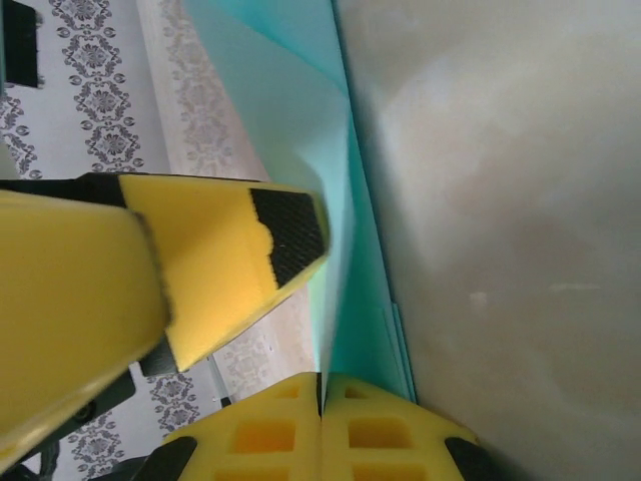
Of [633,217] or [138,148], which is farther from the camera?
[138,148]

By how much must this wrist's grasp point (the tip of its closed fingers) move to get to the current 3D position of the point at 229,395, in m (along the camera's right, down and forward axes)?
(-0.106, 0.139, 0.361)

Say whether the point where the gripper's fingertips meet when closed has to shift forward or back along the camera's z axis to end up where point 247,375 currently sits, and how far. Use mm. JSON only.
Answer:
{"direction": "forward", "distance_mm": 200}

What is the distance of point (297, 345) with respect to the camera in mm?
151

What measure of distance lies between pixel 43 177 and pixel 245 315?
592 mm

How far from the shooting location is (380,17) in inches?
2.53

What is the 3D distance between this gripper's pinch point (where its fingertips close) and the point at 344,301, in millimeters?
23

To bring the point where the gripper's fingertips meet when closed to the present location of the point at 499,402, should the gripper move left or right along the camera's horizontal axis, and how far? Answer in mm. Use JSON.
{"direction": "right", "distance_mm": 26}

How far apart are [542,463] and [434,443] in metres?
0.015

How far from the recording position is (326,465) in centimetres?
5.6

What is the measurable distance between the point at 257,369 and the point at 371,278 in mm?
185

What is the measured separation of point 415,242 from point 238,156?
124mm

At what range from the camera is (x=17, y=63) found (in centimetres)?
11.3

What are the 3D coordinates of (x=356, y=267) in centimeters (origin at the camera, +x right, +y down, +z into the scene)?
(0.8, 0.5, 8.5)

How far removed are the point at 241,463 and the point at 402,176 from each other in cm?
5.2

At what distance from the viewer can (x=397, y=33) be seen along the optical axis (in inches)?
2.41

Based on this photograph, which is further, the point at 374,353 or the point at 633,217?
the point at 374,353

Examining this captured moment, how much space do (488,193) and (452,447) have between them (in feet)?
0.126

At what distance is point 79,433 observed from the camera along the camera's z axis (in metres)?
0.633

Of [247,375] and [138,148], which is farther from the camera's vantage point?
[138,148]

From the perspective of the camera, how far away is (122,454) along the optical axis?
67.2cm

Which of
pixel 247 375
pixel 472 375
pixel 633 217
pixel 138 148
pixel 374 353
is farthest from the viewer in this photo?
pixel 138 148

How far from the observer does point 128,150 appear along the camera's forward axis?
58.1cm

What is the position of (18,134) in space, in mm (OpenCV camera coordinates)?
(-407, -148, 525)

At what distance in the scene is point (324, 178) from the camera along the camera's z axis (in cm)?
8.6

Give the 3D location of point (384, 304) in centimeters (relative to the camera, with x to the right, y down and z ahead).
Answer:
(1.3, 1.2, 8.1)

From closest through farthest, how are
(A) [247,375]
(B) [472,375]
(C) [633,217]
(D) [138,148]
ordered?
1. (C) [633,217]
2. (B) [472,375]
3. (A) [247,375]
4. (D) [138,148]
